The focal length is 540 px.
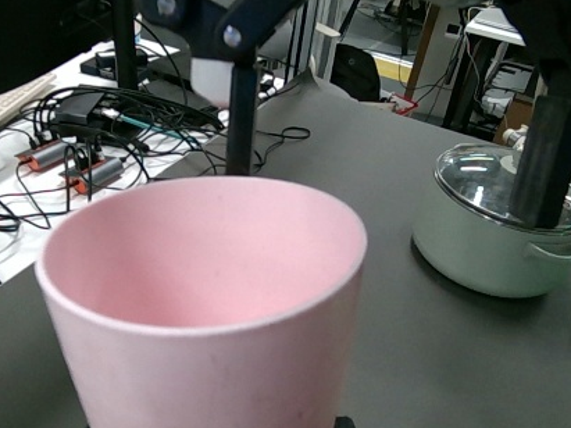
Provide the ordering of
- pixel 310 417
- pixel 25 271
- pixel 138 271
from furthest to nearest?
1. pixel 25 271
2. pixel 138 271
3. pixel 310 417

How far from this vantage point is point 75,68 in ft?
4.35

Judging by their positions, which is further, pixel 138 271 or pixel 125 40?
pixel 125 40

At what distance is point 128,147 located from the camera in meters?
1.00

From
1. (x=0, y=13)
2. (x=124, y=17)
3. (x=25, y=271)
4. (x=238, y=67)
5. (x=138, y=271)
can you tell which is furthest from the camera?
(x=124, y=17)

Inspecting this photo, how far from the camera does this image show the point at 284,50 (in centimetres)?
140.2

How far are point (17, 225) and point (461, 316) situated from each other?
0.68m

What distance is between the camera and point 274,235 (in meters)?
0.14

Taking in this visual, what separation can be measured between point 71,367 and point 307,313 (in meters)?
0.05

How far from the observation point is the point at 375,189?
3.373ft

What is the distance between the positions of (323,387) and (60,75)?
1345 mm

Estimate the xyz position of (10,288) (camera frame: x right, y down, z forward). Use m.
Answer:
(-0.368, 0.099, 0.693)

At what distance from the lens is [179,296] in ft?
0.49

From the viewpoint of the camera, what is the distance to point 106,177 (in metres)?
0.93

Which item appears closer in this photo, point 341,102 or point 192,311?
point 192,311

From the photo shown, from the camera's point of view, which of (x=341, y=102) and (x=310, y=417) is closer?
(x=310, y=417)

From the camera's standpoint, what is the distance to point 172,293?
14.8cm

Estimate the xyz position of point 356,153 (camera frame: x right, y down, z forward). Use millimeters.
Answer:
(144, -122, 1136)

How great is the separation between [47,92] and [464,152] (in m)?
0.89

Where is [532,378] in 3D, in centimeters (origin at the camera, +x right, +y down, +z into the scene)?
(31.7, 21.2, 68.9)

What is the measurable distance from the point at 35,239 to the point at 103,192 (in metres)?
0.16

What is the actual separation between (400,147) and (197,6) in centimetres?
100.0

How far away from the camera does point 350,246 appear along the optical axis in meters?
0.12
